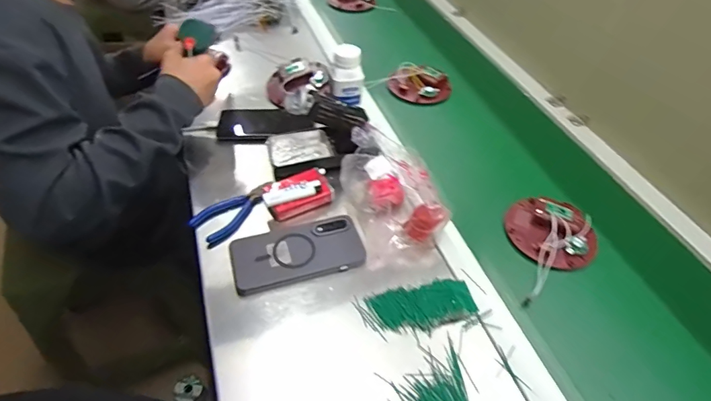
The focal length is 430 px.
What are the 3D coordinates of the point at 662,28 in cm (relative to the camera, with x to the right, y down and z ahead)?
(81.3, -45.5, 114.9)

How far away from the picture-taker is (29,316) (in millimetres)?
820

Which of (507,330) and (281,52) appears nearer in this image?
(507,330)

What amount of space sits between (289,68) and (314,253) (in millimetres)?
418

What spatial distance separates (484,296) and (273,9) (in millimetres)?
824

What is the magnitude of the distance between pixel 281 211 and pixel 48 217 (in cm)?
28.1

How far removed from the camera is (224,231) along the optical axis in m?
0.575

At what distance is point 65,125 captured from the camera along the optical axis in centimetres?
54.9

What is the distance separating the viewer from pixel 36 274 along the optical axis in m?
0.804

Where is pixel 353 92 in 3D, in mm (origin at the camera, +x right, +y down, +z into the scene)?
(-4, -171, 689)

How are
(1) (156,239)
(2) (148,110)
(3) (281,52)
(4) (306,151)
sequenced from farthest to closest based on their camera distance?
(3) (281,52) → (1) (156,239) → (4) (306,151) → (2) (148,110)

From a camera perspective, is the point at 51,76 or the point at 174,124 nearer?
the point at 51,76

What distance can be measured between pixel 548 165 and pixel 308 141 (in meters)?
0.683

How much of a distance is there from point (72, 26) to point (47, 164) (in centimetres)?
18.9

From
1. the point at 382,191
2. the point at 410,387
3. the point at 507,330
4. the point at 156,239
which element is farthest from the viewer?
the point at 156,239

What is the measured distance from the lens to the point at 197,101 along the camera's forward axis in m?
0.662

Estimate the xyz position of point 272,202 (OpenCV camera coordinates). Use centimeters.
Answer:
(-11.1, 0.2, 58.1)

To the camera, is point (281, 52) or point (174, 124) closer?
point (174, 124)

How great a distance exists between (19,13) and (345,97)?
1.368 ft

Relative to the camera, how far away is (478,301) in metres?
0.532

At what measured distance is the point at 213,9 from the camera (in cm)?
102.1

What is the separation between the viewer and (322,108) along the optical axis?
61.0 centimetres

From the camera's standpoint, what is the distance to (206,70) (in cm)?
66.8
